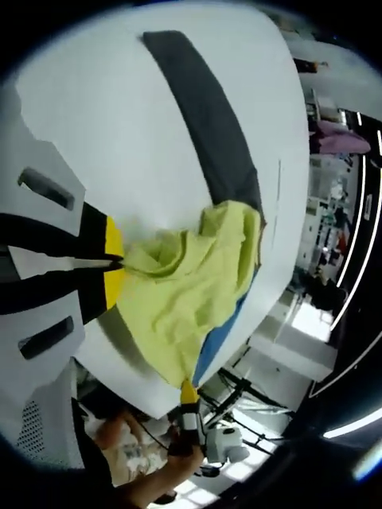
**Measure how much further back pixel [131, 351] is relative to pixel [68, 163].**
Pixel [131, 351] is farther by 12.1 centimeters.

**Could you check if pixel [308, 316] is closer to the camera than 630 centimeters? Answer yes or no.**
yes

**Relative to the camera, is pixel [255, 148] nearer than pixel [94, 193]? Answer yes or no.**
no

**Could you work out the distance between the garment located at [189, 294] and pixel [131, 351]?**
Around 12.8 centimeters, point to point.

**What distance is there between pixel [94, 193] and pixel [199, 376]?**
Straight line: 54.5 centimeters.

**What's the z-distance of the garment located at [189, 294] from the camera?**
24.6 centimeters from the camera.

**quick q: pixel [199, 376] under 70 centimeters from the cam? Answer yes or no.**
yes

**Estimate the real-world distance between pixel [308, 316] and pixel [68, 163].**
It's about 574.6 centimeters.

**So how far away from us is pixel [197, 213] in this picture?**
I'd say 22.6 centimeters.

